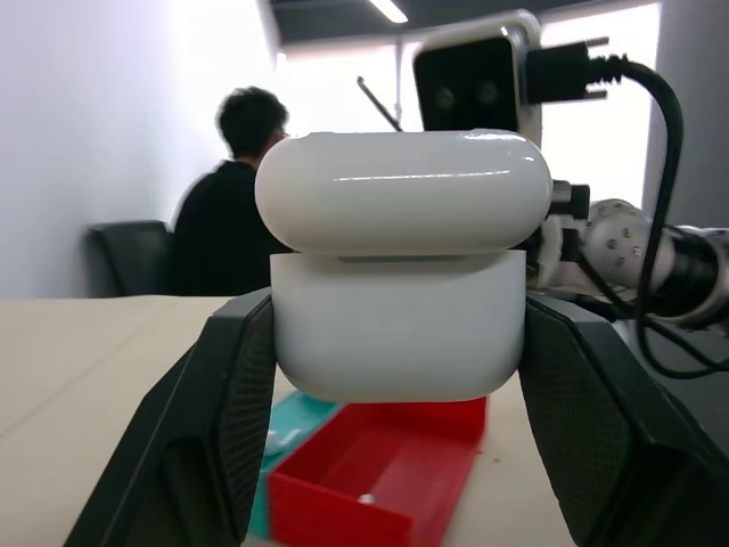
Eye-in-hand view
Query: Is the distance from the camera to the case at (399, 308) greater than the distance to point (514, 122)?
Result: No.
Query: Distance of point (218, 471) from camera < 9 cm?
Result: Yes.
Query: Which has the lower depth value, point (319, 172) or point (548, 68)?
Result: Looking at point (319, 172) and point (548, 68), what sits nearer the lens is point (319, 172).
Query: farther from camera: point (444, 320) or point (464, 468)?
Result: Of point (444, 320) and point (464, 468), the one sitting further away is point (464, 468).
Query: What's the distance to point (476, 222) from the camera position in cm? Roughly is fine.
Result: The depth of point (476, 222) is 8 cm.
